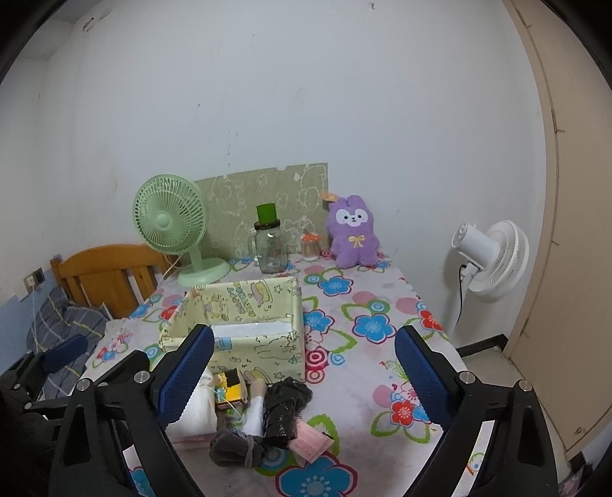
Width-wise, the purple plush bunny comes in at 130 millimetres.
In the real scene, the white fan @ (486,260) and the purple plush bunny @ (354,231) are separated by 453 millimetres, point to point.
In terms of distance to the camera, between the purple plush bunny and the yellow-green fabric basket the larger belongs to the purple plush bunny.
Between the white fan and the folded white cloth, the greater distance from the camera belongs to the white fan.
